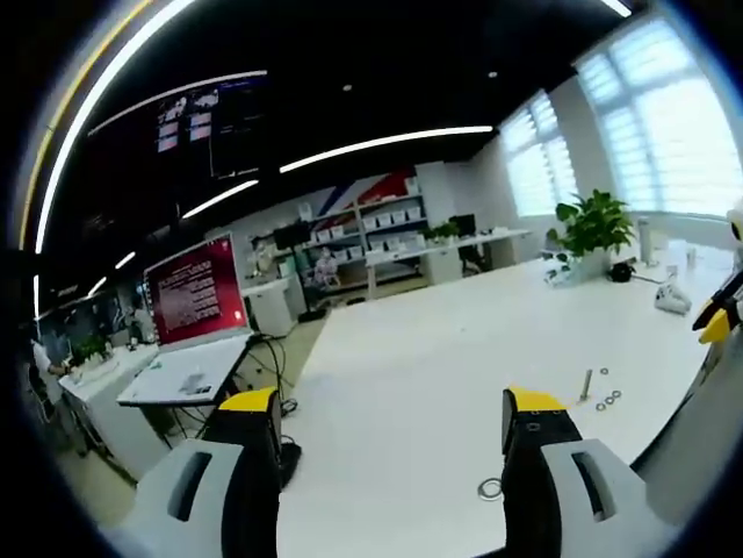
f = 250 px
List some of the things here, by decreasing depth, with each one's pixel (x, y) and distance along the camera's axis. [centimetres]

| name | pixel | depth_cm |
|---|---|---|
| white storage bin | [413, 213] | 588.5 |
| white storage bin | [384, 219] | 588.2 |
| white storage bin | [412, 186] | 582.2 |
| monitor with red screen | [195, 292] | 49.1 |

